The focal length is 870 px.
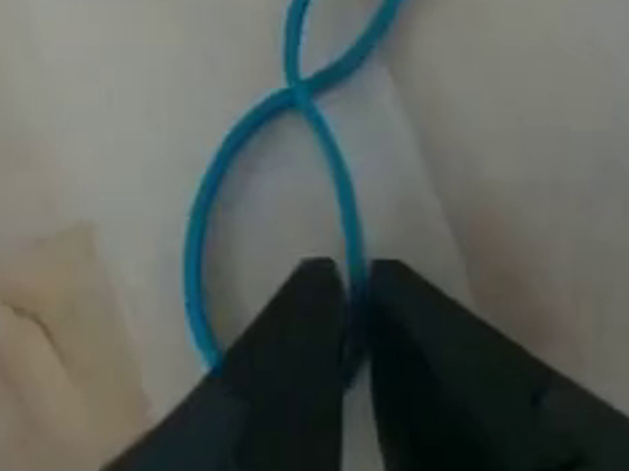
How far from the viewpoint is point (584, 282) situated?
0.268ft

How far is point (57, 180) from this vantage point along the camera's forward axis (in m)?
0.088

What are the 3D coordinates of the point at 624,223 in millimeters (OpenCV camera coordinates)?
(29, -1, 81)

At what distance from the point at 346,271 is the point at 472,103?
20 millimetres

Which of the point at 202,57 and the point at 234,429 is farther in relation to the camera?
the point at 202,57

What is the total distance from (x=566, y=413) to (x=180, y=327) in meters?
0.038

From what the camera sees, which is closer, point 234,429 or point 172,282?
point 234,429

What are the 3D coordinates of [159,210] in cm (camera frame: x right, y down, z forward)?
(-1.6, -0.3, 8.7)

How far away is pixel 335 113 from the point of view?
82 mm

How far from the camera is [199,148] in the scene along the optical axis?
0.286 ft

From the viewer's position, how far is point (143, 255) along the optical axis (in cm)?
8.8

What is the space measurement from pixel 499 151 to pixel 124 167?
37 millimetres

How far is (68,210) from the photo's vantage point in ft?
0.288

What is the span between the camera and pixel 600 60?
0.268 ft

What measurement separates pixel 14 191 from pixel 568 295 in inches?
2.18

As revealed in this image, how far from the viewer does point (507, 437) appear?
65 mm
